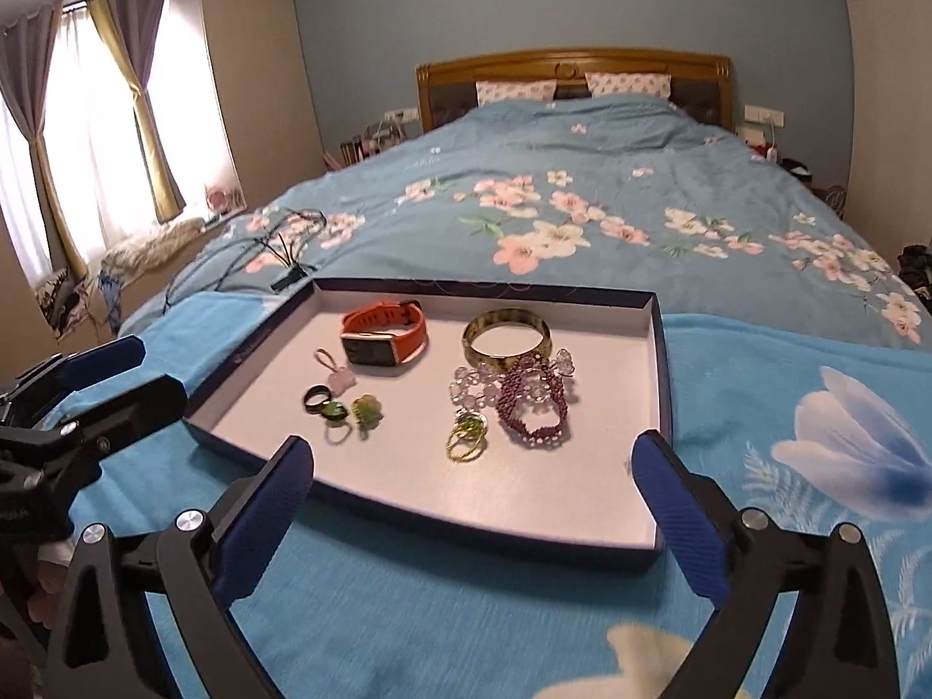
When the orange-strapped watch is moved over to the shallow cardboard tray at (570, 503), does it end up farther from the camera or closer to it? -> closer
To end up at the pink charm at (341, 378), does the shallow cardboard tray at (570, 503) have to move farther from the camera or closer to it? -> farther
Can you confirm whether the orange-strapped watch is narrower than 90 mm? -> yes
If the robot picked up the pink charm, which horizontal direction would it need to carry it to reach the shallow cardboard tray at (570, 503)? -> right
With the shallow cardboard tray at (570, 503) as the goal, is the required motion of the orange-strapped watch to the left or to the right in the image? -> right
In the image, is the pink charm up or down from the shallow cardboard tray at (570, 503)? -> up
